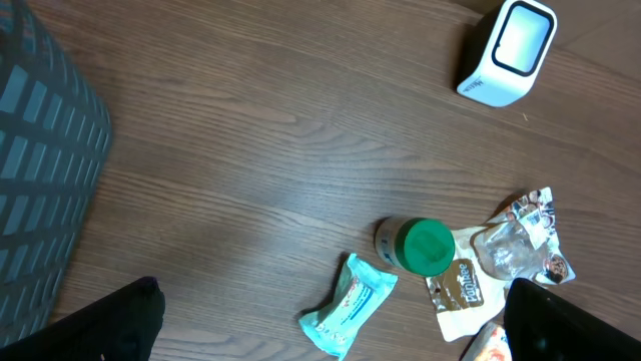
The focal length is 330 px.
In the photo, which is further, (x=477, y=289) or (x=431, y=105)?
(x=431, y=105)

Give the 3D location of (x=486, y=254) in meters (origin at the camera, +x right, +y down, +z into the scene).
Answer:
(0.228, 0.101, 0.450)

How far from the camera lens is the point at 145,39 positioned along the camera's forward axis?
39.4 cm

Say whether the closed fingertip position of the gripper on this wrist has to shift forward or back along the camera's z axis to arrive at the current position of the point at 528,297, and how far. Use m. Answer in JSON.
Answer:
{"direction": "back", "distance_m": 0.017}

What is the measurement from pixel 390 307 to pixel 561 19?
50.3 centimetres

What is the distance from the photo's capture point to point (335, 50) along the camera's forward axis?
45.1 centimetres

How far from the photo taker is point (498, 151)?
501 millimetres

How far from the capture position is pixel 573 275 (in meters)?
0.489

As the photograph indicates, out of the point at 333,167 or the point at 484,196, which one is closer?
the point at 333,167

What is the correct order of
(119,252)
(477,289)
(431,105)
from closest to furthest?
1. (119,252)
2. (477,289)
3. (431,105)

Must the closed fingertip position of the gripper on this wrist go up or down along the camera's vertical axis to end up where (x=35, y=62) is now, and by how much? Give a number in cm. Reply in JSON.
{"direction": "up", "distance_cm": 10.7}

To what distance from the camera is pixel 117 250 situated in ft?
1.213

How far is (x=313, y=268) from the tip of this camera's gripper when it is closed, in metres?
0.335

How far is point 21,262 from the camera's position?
0.241m

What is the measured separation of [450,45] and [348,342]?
1.475 ft

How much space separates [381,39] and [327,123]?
152 millimetres

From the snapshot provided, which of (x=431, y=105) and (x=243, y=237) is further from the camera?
(x=431, y=105)

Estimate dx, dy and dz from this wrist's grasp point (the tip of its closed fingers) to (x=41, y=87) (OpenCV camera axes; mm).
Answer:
(-181, -95, 114)

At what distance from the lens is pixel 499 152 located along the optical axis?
50.1 centimetres

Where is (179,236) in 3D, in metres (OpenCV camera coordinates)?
(-0.170, 0.065, 0.386)

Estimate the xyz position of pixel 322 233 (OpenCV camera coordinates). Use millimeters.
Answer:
(0, 68, 427)

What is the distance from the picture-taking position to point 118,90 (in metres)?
0.383

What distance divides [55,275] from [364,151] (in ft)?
1.223

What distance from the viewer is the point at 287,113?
1.405 ft

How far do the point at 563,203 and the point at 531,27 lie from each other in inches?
11.06

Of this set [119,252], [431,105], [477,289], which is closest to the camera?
[119,252]

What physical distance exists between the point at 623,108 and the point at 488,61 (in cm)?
34.1
